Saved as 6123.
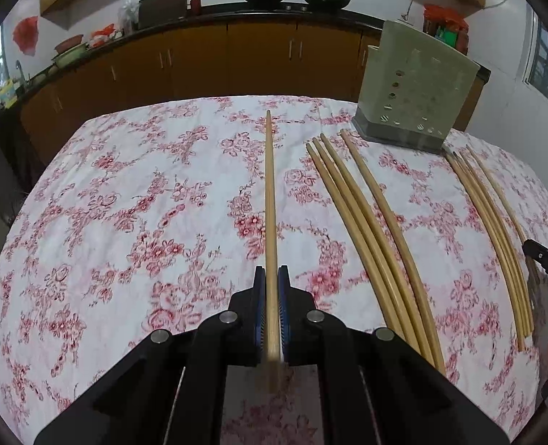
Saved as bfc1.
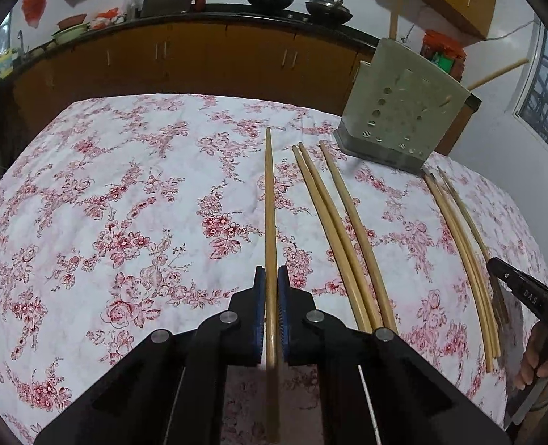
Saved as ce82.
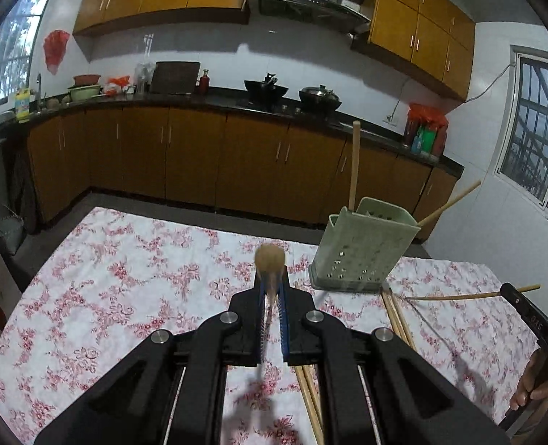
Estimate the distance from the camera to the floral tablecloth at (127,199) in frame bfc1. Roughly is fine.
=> 15 cm
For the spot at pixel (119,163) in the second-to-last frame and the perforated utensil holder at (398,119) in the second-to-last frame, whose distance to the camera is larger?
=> The perforated utensil holder at (398,119) in the second-to-last frame
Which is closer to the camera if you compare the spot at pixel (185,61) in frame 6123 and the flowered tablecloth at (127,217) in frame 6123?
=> The flowered tablecloth at (127,217) in frame 6123
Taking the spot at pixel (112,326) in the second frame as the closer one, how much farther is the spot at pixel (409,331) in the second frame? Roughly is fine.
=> 3 cm
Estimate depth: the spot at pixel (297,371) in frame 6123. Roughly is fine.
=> 10 cm
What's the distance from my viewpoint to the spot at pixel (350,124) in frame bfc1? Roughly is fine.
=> 23 cm
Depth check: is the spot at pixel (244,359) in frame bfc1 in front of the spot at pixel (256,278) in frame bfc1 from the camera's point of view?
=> Yes
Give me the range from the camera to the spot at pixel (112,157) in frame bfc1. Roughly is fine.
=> 17 cm
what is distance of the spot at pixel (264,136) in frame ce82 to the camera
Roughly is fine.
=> 130 cm
